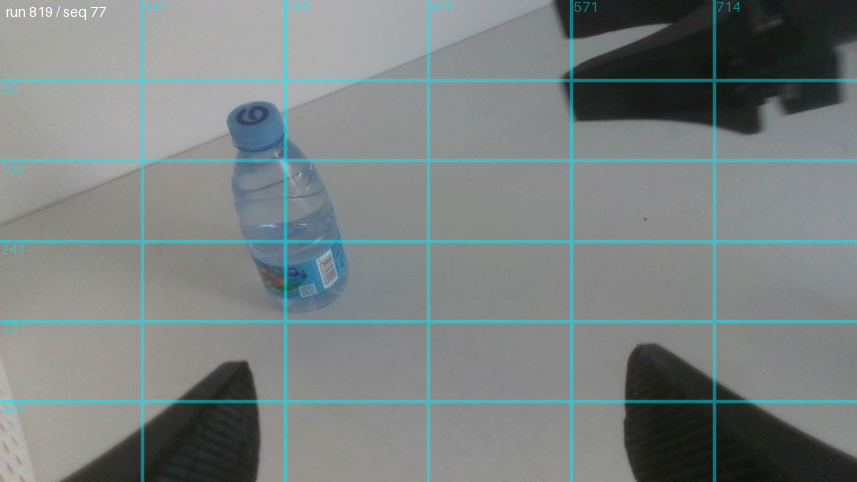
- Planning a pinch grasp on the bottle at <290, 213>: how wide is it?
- About 60mm, judging by the image.
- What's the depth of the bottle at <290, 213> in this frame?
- Roughly 401mm.
